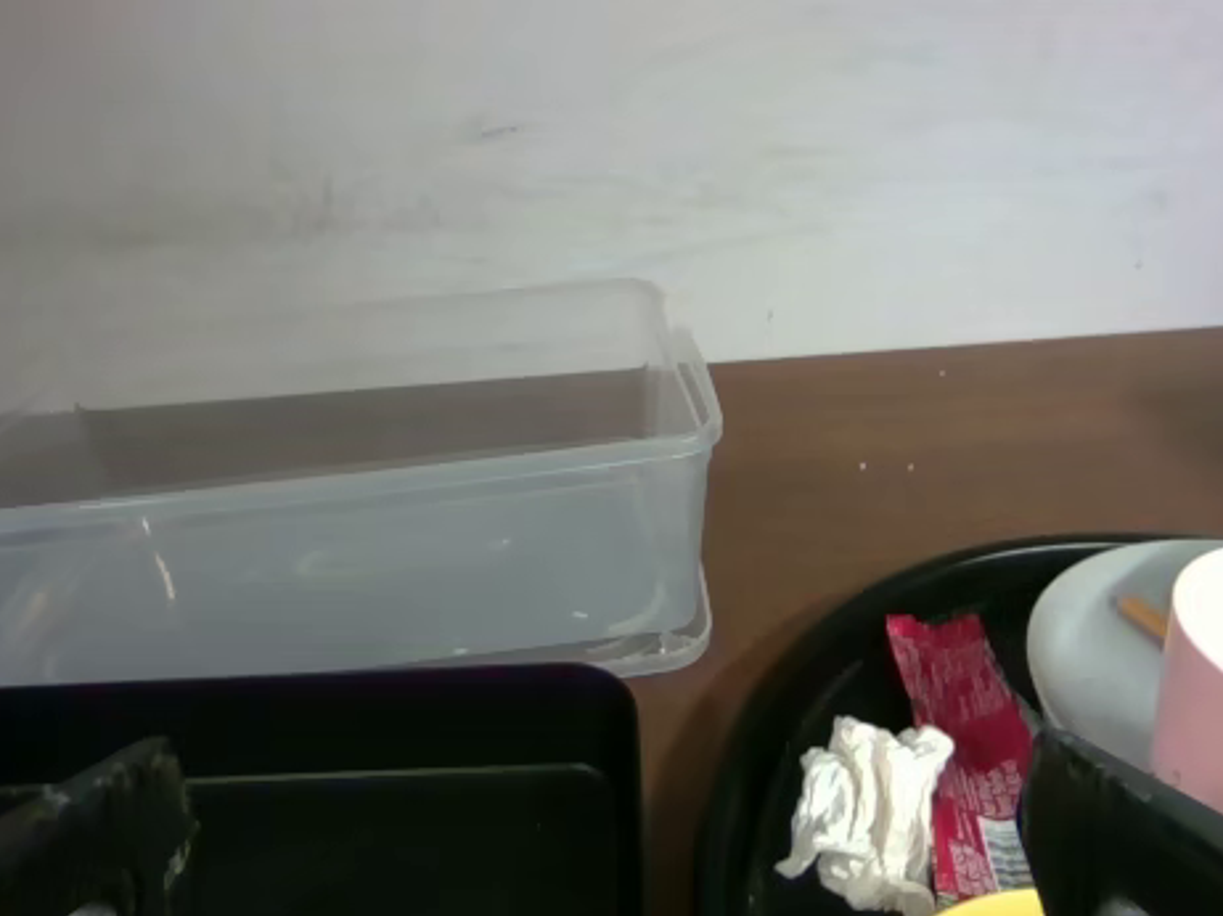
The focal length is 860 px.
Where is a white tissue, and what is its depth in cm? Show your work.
Position in the image: (869, 779)
Endpoints: (796, 811), (930, 827)
Apparent size = √((930 − 796)² + (827 − 811)²) = 135 px
True size ≈ 4.1 cm
Distance = focal length × true size ÷ apparent size = 860 × 4.1 ÷ 135 = 26.1 cm
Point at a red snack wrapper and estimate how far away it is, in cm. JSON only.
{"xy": [946, 665], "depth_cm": 32.9}
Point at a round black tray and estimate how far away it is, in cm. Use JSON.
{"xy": [763, 912], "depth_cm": 25.8}
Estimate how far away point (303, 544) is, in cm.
32.2
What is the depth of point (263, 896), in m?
0.276
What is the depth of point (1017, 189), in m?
0.588
